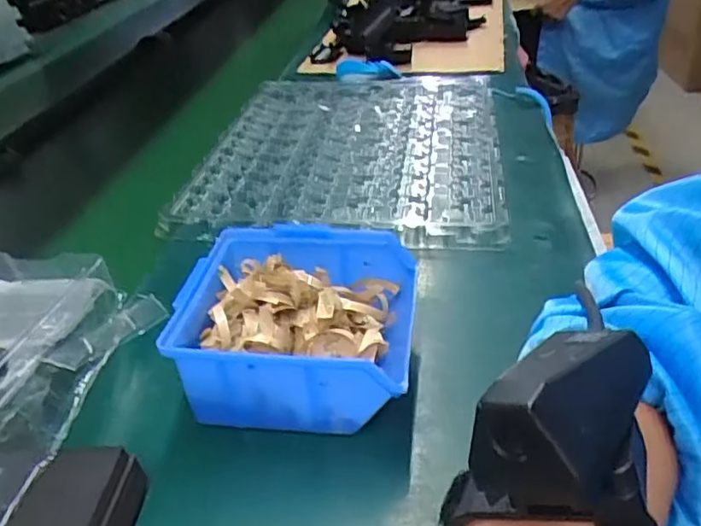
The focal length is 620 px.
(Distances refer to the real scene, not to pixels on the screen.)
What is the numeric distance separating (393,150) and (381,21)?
1.098 feet

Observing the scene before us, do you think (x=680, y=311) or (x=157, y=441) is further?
(x=157, y=441)

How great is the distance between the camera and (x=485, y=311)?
43.9 cm

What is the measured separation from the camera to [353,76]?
30.93 inches

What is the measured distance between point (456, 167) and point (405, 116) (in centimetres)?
12.5

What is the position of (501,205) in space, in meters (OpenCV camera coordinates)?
(0.131, -0.050, 0.531)

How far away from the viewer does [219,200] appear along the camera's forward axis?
565 millimetres

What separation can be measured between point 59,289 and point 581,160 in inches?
79.49

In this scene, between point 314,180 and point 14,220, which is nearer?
point 314,180

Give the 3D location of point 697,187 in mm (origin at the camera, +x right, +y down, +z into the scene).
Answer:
(160, -35, 283)

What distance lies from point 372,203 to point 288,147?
0.158m

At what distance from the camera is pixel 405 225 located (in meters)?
0.501

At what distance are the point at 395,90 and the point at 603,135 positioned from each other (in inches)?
54.34

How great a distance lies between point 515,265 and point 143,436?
0.961 feet

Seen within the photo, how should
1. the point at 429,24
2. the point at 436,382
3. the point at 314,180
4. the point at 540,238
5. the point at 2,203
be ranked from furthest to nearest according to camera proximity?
the point at 429,24
the point at 2,203
the point at 314,180
the point at 540,238
the point at 436,382

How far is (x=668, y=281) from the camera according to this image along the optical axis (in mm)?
252

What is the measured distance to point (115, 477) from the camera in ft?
0.995

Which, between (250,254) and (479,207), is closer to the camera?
(250,254)

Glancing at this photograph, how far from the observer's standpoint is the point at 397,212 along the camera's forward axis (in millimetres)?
537

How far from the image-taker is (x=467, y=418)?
350 mm

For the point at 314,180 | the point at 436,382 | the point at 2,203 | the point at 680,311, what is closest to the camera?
the point at 680,311

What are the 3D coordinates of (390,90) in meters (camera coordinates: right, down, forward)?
(0.050, -0.215, 0.765)

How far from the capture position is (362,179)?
0.590 meters
